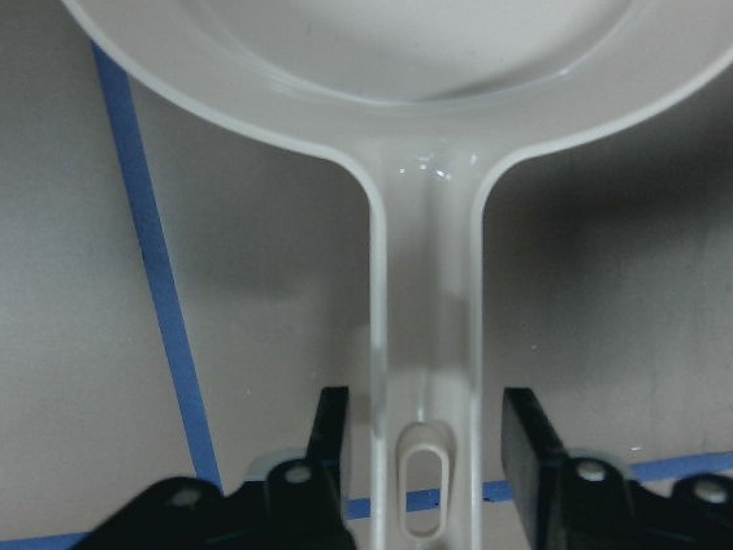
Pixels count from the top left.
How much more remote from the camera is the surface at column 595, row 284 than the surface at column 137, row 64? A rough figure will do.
8cm

